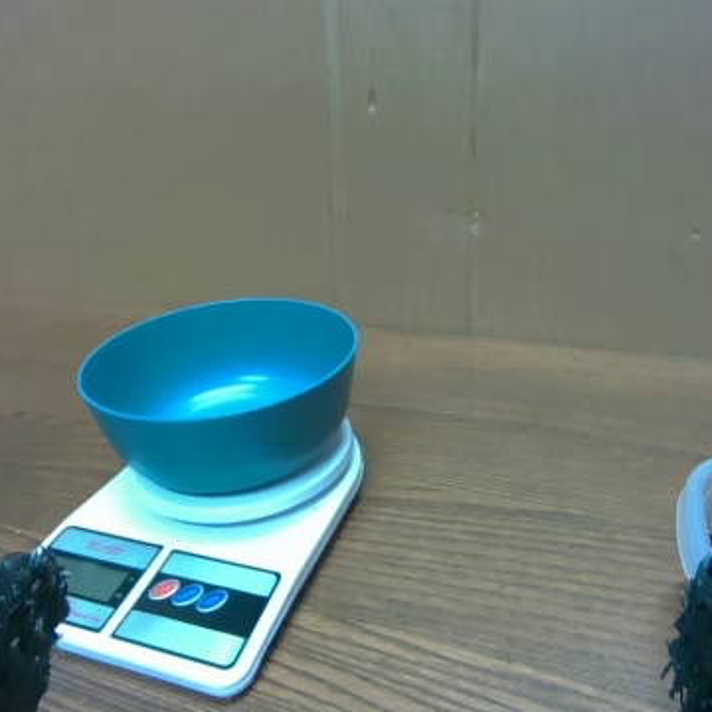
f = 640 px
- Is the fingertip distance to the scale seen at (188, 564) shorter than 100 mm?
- no
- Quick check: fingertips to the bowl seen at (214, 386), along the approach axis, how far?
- 33.8 cm
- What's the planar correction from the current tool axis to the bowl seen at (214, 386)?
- left 12.1 cm / down 14.3 cm
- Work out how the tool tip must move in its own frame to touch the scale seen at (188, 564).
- left 10.2 cm / down 17.2 cm / forward 19.0 cm
